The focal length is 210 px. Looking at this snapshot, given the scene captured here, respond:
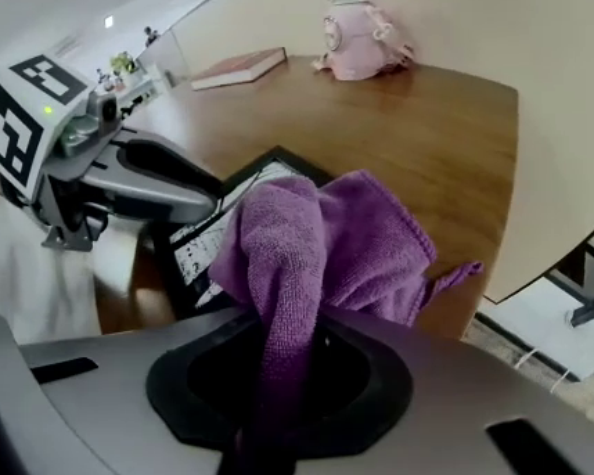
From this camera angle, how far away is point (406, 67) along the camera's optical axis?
27.1 cm

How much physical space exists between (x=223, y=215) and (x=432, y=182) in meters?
0.18

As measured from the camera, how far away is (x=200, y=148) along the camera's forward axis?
0.855 feet

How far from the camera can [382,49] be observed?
0.23 m

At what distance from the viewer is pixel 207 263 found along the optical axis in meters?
0.15

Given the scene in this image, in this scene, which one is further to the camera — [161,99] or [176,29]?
[176,29]

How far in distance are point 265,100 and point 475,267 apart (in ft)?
1.20

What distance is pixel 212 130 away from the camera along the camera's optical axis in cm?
28.5

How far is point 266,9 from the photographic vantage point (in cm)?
35.6

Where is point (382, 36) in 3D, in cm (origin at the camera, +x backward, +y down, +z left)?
(-20.7, -28.6, -13.3)

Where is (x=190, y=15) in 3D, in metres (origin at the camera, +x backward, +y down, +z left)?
(-0.530, -0.956, 0.471)

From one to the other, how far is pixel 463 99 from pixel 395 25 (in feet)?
0.68

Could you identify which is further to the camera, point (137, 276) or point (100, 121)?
point (137, 276)

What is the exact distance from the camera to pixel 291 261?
0.296ft

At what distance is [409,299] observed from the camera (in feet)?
0.38

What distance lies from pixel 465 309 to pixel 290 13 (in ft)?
2.14

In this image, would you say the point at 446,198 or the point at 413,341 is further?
the point at 446,198
